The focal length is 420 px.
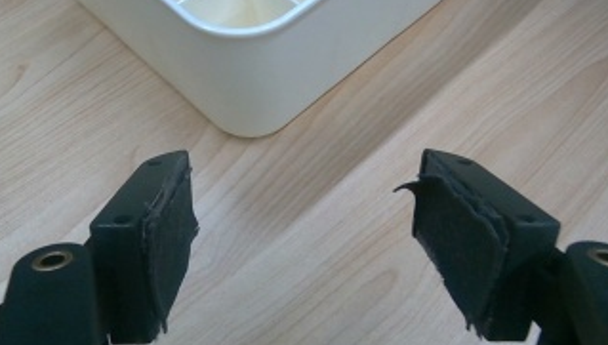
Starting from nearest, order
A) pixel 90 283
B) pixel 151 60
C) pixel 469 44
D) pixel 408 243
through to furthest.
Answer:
pixel 90 283 < pixel 408 243 < pixel 151 60 < pixel 469 44

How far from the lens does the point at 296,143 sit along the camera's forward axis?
0.708ft

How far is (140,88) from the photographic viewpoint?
233 millimetres

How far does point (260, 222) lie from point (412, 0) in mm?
144

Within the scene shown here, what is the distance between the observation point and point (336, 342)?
16.9 centimetres

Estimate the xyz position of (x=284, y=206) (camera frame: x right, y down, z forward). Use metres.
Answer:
(-0.009, 0.017, 0.198)

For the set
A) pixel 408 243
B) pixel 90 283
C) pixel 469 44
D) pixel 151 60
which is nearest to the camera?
pixel 90 283

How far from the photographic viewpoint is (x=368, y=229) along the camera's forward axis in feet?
0.64

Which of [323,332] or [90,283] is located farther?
[323,332]

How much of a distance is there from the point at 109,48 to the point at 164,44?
0.276ft

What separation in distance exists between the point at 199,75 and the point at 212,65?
0.02m

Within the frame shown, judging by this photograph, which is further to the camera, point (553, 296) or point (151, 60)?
point (151, 60)

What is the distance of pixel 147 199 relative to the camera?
0.08 meters

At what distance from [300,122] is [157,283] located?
0.511 ft

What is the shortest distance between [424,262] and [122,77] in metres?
0.19

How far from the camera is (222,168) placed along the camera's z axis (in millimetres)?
207

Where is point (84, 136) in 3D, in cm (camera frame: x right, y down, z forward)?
(-11.9, -2.0, 21.7)

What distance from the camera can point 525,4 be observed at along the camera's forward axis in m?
0.27

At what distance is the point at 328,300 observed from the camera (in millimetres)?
178

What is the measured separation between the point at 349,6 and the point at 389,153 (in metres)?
0.07

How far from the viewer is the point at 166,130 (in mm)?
219

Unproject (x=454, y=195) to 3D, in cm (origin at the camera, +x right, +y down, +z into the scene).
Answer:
(3.2, 0.5, 9.0)

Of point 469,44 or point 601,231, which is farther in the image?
point 469,44
